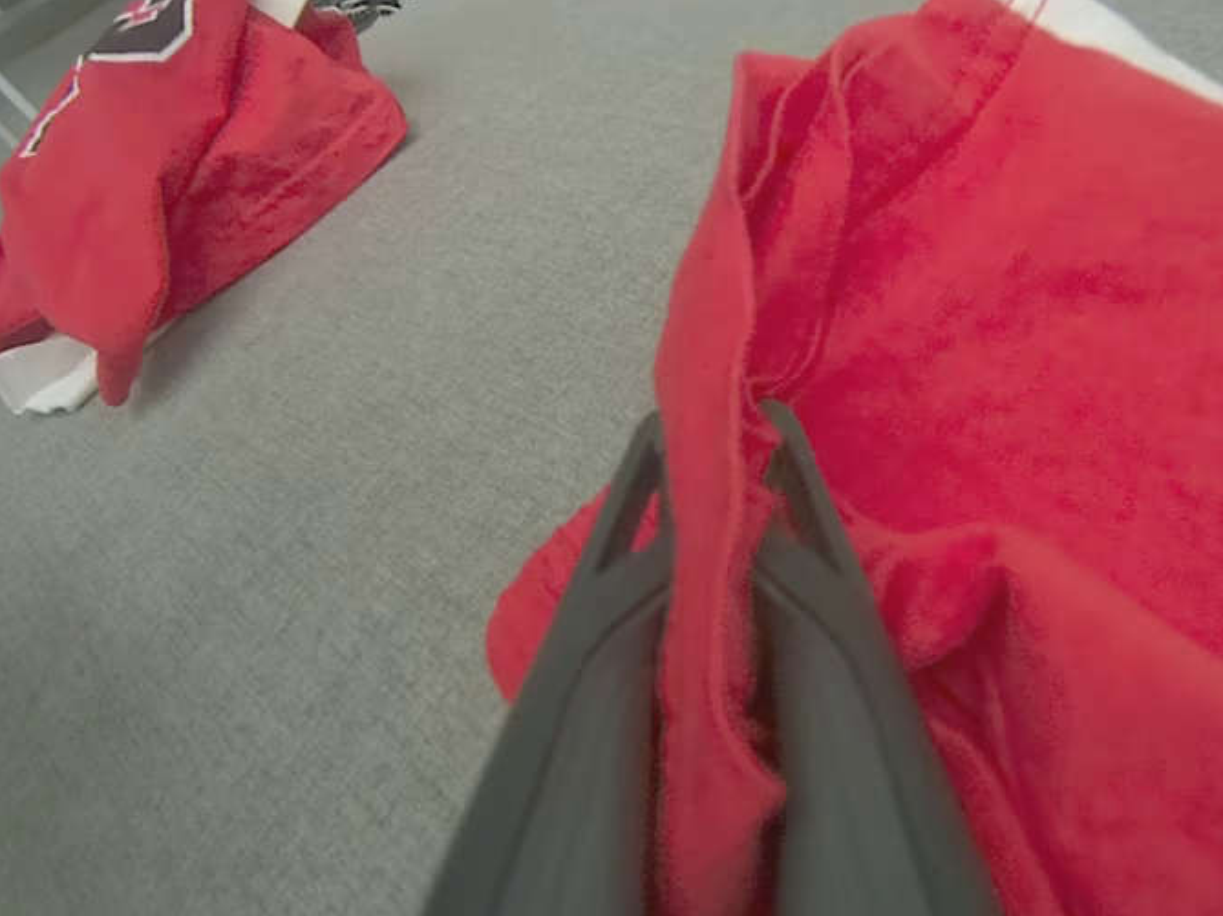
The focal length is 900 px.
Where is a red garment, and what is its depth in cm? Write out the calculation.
Pixel: (223, 121)
Endpoints: (61, 85), (237, 278)
Size in pixels = √((237 − 61)² + (278 − 85)²) = 261 px
Real size ≈ 9.9 cm
Depth = focal length × real size / size in pixels = 900 × 9.9 / 261 = 34.1 cm
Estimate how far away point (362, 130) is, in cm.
35.0
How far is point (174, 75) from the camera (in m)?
0.327
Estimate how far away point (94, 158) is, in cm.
30.7
